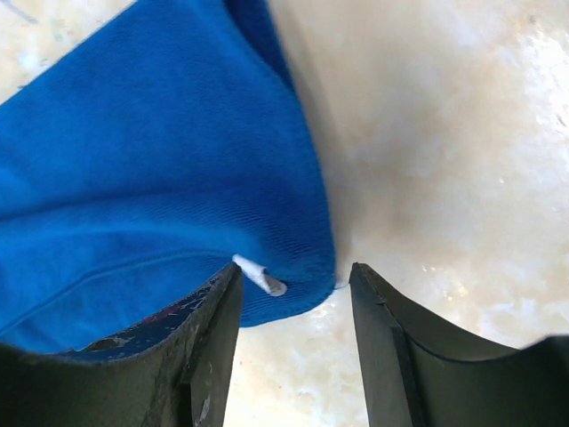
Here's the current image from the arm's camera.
Taken left-right from the claw, the blue towel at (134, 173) is located nine centimetres left.
The scene depth at the blue towel is twenty centimetres.
